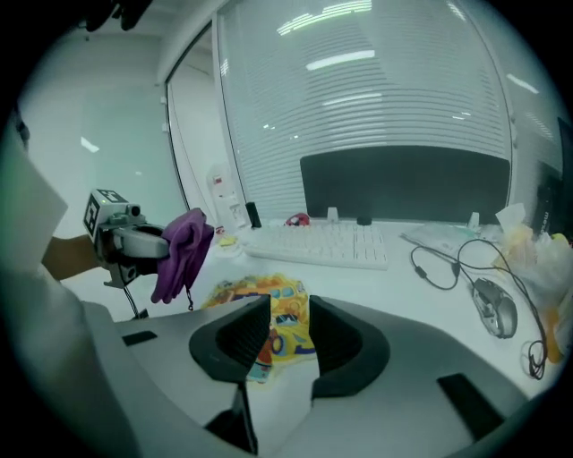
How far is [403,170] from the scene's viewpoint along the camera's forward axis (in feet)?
1.059

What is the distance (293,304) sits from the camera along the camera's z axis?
0.212 metres

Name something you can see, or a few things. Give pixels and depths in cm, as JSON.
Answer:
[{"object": "cloth", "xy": [183, 249], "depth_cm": 13.7}]

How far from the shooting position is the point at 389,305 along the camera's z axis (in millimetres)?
164

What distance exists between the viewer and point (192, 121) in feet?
3.805

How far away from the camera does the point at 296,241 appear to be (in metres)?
0.345

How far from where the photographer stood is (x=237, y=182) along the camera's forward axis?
0.700 meters

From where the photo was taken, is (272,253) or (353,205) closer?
(272,253)

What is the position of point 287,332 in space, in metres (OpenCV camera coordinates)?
(0.001, 0.148, 0.166)

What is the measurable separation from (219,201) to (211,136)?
0.879m

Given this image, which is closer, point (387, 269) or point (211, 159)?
point (387, 269)

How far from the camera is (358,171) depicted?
39.3 centimetres

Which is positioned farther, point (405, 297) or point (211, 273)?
point (211, 273)

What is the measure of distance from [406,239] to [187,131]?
2098 mm

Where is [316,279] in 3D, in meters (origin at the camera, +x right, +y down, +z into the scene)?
(0.058, 0.101, 0.257)

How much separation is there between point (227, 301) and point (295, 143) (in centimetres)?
57.3

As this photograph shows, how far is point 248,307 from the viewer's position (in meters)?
0.083

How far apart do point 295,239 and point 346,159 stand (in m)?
0.309
